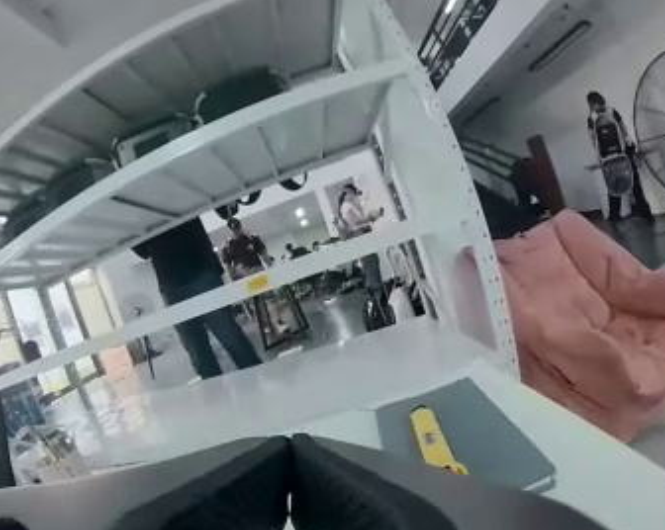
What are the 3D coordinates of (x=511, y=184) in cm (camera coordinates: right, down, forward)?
(293.6, -132.7, 462.2)

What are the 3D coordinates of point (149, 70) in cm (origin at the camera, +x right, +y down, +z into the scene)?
(-65.1, -74.7, 89.6)

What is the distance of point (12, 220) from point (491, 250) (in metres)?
1.787

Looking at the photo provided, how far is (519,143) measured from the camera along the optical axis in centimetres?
480.4

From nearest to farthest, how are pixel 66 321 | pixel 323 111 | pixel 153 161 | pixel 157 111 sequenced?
pixel 153 161, pixel 323 111, pixel 157 111, pixel 66 321

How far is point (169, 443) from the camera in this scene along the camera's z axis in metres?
0.781

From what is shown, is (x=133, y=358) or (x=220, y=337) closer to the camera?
(x=220, y=337)

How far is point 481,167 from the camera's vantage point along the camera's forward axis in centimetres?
504.0

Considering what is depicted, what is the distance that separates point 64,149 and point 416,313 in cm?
194.0

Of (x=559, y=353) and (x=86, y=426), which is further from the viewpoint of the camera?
(x=86, y=426)

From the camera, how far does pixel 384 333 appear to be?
1428 mm

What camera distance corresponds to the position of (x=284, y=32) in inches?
40.85

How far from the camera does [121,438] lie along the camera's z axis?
870mm

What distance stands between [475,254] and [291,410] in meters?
0.718

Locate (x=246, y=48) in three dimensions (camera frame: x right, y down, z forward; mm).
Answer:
(-316, -876, 1040)

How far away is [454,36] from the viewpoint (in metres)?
4.248

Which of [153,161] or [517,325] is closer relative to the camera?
[153,161]

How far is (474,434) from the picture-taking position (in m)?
0.318

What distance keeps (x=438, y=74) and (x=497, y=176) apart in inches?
82.21

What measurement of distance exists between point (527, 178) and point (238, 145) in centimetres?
476.0

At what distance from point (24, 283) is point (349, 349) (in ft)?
5.775

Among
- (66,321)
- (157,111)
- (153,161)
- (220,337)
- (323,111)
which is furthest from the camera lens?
(66,321)

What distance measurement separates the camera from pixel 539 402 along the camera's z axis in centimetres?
34.0
